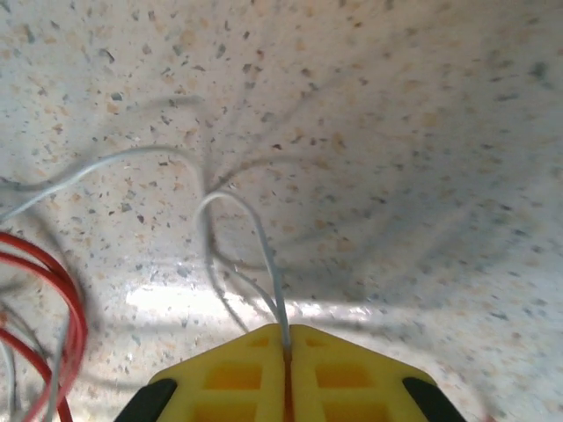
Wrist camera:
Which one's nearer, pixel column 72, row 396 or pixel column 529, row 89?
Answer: pixel column 529, row 89
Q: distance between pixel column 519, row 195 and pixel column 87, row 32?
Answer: 12.3 centimeters
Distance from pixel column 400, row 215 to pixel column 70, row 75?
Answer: 9.9 centimeters
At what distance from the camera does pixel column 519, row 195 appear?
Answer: 9.2 centimeters
